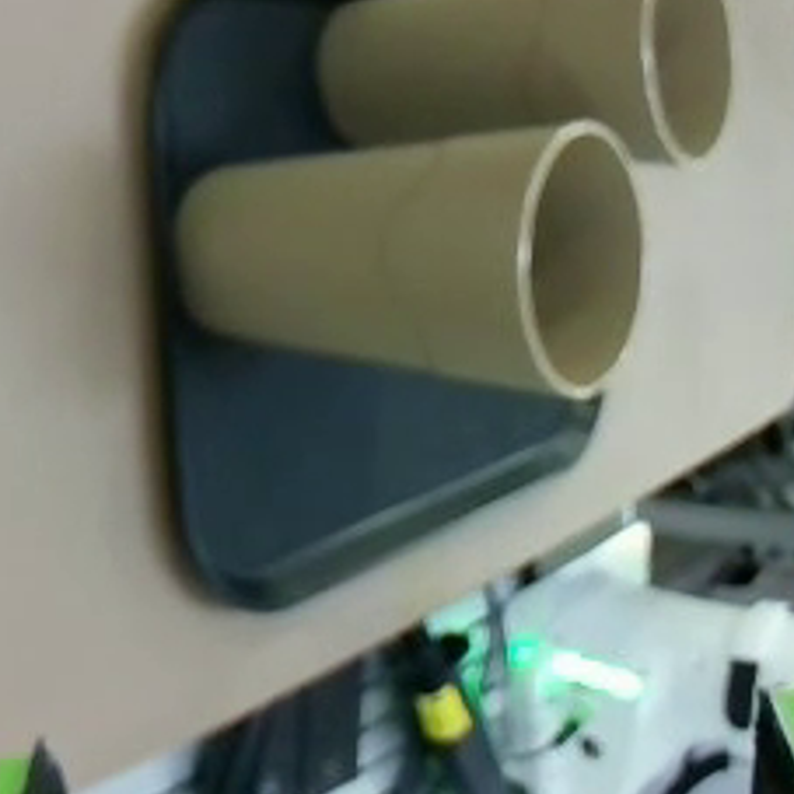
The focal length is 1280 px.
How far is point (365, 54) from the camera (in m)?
0.514
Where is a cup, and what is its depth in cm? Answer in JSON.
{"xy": [456, 257], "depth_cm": 37.9}
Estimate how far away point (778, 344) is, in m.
1.004
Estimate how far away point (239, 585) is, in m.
0.496
